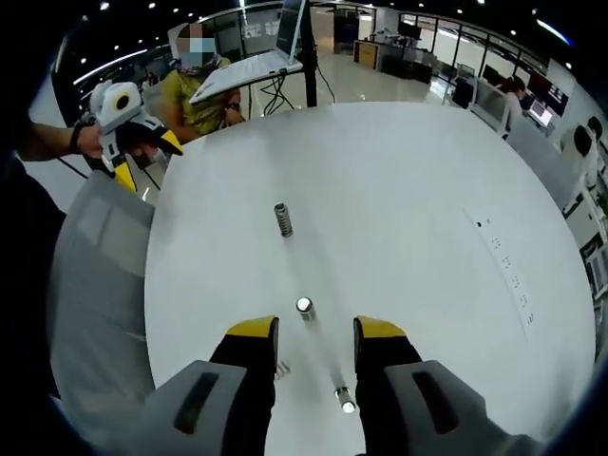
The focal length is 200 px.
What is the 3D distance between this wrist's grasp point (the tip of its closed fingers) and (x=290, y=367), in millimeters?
110

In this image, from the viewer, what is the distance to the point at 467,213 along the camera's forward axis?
28.7cm

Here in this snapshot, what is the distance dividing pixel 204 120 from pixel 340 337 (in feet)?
3.725

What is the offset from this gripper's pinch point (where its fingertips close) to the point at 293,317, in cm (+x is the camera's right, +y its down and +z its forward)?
(-2.7, 3.7, 9.2)

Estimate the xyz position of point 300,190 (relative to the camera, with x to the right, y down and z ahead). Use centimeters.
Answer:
(-1.9, -6.8, 32.0)

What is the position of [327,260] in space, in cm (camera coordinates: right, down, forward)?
(1.9, 3.6, 25.5)

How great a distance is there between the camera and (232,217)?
0.980 ft

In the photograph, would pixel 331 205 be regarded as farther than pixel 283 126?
No

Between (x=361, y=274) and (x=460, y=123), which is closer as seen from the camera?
(x=361, y=274)

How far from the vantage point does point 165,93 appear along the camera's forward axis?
1.985 feet

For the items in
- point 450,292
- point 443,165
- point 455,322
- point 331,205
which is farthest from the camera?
point 443,165

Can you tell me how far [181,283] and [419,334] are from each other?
32.4cm

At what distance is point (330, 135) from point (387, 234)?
10.48 inches

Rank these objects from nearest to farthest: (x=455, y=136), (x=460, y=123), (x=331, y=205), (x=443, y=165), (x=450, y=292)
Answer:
(x=450, y=292), (x=331, y=205), (x=443, y=165), (x=455, y=136), (x=460, y=123)

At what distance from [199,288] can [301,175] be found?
0.244 metres

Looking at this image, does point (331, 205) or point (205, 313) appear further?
point (331, 205)

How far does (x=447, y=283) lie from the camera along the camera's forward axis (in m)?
0.226

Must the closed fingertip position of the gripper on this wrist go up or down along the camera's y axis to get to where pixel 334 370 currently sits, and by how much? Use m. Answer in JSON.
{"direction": "down", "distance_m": 0.090}

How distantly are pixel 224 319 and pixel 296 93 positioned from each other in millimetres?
2911

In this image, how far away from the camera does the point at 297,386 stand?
174 millimetres

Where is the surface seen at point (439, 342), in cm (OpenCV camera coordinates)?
(15.8, 13.7, 18.6)

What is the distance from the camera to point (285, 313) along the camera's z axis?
0.220 m

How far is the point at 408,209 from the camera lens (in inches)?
11.58

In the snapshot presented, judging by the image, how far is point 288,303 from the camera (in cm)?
22.7

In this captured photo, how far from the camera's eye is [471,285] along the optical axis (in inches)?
8.65

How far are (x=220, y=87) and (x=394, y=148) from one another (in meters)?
0.410

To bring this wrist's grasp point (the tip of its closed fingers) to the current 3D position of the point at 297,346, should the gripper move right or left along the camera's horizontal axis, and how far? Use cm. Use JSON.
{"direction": "left", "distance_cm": 2.1}
